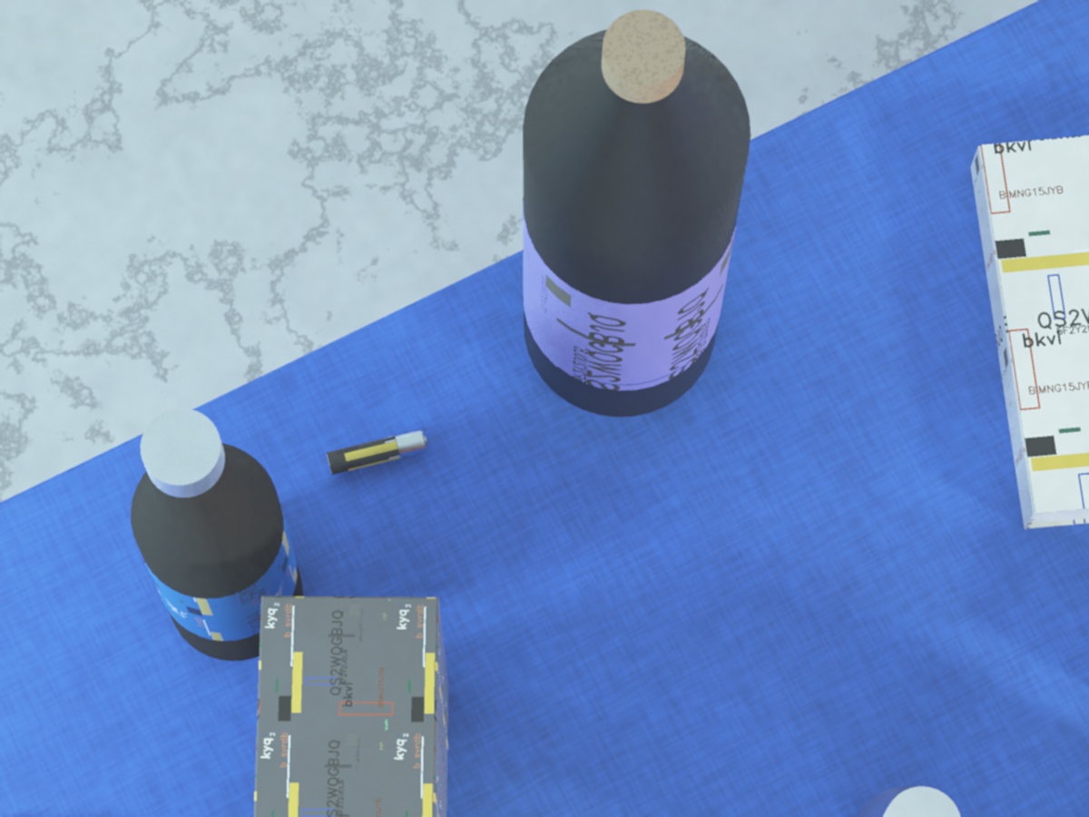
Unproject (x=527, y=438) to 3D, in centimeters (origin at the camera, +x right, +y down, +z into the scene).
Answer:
(-0.8, 1.3, 141.1)

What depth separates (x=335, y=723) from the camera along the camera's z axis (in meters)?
1.204

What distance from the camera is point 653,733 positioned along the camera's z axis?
1.371 m

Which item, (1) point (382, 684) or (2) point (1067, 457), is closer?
(1) point (382, 684)

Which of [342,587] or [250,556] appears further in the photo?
[342,587]

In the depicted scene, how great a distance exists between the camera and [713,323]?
136.3cm

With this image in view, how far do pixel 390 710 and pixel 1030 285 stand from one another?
0.383 m

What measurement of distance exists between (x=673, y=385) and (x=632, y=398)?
2.0cm

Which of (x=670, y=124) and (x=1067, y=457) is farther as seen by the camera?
(x=1067, y=457)

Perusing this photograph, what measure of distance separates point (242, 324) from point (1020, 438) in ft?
3.246

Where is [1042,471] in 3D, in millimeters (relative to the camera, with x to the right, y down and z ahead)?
(220, 28, 1380)

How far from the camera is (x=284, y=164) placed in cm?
231.3

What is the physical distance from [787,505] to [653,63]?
32.9 cm

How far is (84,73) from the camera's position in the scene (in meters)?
2.334

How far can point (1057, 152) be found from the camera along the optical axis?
1.425 metres

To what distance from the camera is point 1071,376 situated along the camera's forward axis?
1.393 m

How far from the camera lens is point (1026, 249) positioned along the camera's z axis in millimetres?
1411
